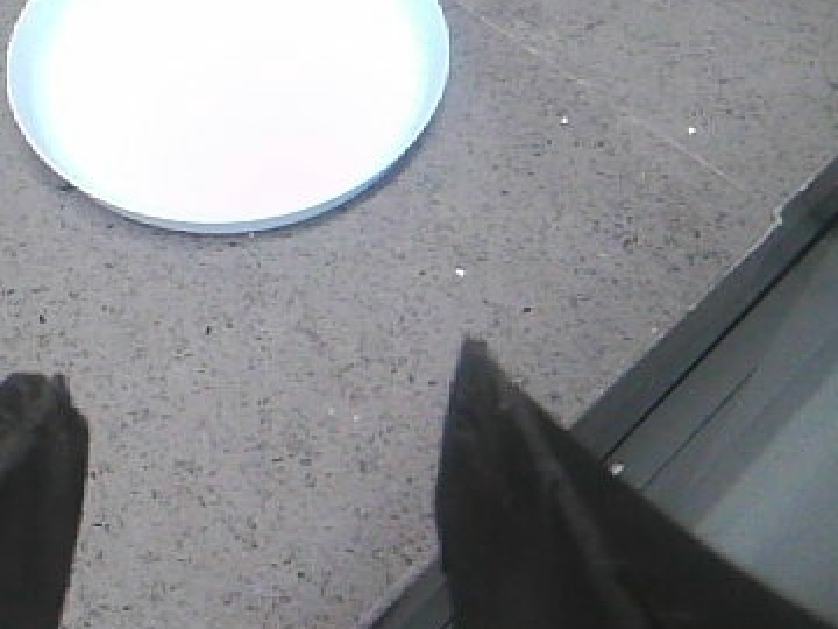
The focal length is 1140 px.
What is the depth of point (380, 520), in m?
0.365
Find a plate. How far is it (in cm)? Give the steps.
Position in the image: (226, 66)
Endpoints: (8, 67), (448, 67)
Size in the image = 448 − 8 = 440 px
Real size ≈ 18.1 cm
Depth = focal length × real size ÷ size in the image = 1140 × 18.1 ÷ 440 = 46.9 cm
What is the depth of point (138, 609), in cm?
35.2
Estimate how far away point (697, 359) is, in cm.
45.2
